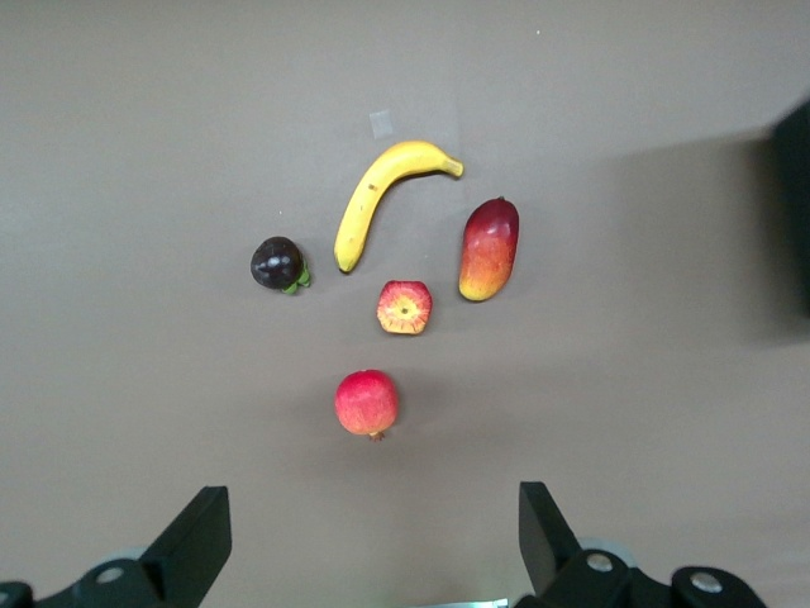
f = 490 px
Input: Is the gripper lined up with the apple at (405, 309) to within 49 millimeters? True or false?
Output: True
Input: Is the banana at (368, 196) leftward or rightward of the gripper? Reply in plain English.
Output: To bring the tool in line with the banana at (368, 196), nudge it left.
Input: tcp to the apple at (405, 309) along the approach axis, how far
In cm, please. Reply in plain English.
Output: Along the tool axis, the apple at (405, 309) sits beyond the tool tip by 40.2 centimeters.
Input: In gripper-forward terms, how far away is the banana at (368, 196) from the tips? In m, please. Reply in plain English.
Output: The banana at (368, 196) lies ahead of the gripper tips, along the gripper axis, by 0.417 meters.
